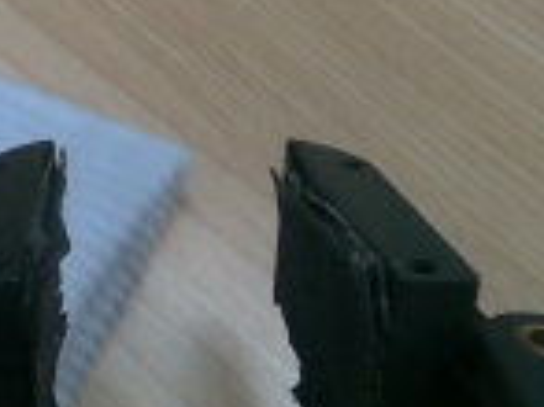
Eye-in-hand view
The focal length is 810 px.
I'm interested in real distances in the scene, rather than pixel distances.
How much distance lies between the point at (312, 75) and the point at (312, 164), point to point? As the crow flies, the point at (312, 75) to the point at (312, 164) is 3.0 inches.
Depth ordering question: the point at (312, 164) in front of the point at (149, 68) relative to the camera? yes
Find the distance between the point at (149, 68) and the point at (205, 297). The straight-line distance between the point at (149, 68) and the point at (205, 297) is 1.9 inches.
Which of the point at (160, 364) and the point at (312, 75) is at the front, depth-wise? Between the point at (160, 364) and the point at (312, 75), the one closer to the camera is the point at (160, 364).
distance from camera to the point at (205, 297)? The point at (205, 297) appears at a camera distance of 5.8 inches.
